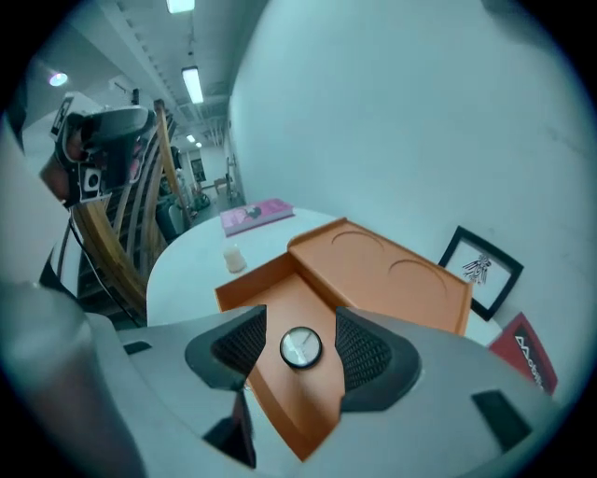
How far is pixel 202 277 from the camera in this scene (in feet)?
0.883

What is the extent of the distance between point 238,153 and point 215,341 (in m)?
2.771

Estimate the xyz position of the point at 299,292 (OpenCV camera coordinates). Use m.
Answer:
(0.003, 0.087, 0.221)

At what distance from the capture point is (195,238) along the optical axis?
410 mm

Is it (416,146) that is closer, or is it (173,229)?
(416,146)

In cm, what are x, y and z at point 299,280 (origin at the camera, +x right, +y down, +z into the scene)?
(0.3, 7.2, 23.9)

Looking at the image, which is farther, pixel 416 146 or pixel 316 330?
pixel 416 146

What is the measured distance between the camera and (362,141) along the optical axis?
1.022ft

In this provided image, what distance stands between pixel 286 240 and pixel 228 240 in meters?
0.177

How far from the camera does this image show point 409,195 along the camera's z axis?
10.06 inches

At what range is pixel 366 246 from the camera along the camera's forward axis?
210 mm

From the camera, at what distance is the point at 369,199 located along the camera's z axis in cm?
35.7

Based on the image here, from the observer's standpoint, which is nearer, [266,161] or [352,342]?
[352,342]

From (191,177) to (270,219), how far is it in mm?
4786

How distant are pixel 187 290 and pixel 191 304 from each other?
0.044m

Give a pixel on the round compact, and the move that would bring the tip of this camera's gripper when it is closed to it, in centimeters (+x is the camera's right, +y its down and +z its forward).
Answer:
(300, 347), offset (1.0, 7.2, 3.2)

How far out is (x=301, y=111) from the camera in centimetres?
46.8

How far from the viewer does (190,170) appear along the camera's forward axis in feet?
11.368
